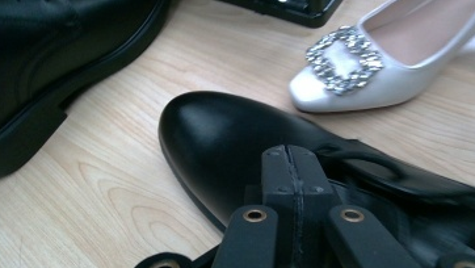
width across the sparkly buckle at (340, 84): 4.1 centimeters
